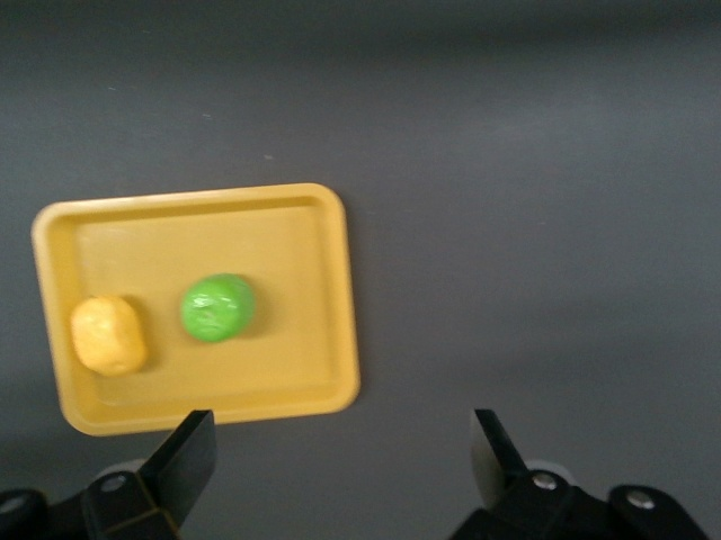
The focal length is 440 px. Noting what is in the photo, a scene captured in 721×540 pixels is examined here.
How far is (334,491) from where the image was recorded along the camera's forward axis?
1.783 ft

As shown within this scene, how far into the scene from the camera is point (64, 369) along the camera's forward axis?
471mm

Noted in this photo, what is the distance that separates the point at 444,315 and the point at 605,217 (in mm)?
232

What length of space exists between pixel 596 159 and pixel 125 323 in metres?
0.572

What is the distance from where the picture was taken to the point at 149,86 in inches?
18.98

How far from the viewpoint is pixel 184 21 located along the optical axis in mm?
478

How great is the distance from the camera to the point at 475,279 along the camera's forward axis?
52.9 cm

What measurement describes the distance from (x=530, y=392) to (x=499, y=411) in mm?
45

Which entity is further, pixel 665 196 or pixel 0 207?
pixel 665 196

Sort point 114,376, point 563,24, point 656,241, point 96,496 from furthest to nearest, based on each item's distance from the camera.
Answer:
point 656,241
point 563,24
point 114,376
point 96,496

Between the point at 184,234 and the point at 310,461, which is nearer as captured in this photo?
the point at 184,234

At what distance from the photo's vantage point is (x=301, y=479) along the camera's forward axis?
540 mm

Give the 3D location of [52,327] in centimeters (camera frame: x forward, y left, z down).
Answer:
(46.6, 33.6, 6.1)

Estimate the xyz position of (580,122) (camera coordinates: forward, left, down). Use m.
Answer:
(0.518, -0.260, -0.179)

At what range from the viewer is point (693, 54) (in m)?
0.518

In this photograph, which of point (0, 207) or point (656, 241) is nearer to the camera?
point (0, 207)

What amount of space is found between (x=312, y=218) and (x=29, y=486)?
46.6cm

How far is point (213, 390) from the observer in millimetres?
519

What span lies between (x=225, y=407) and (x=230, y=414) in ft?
0.034

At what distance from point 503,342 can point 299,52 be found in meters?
0.419

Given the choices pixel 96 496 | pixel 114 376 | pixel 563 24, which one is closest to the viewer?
pixel 96 496

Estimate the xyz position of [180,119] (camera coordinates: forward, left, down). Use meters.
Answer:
(0.488, 0.206, -0.171)

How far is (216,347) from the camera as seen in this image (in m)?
0.514
